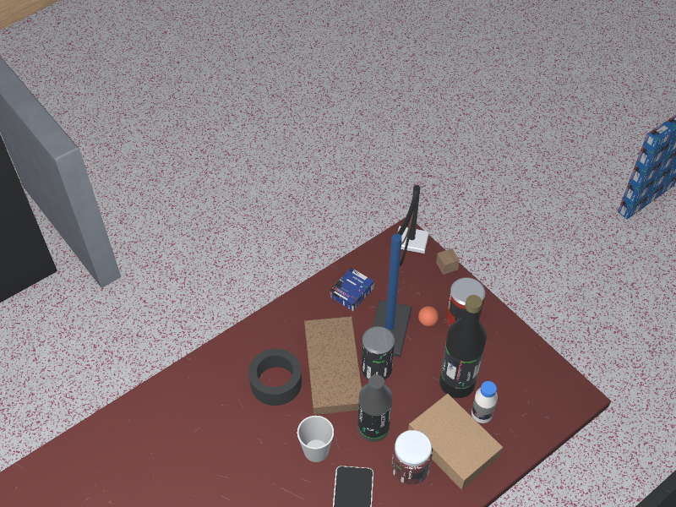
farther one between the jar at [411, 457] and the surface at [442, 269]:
the surface at [442, 269]
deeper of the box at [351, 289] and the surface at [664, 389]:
the surface at [664, 389]
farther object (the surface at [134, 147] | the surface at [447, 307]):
the surface at [134, 147]
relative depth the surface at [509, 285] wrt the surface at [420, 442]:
1.10 m
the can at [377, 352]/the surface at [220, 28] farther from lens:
the surface at [220, 28]
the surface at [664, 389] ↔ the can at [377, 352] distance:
1.18 m
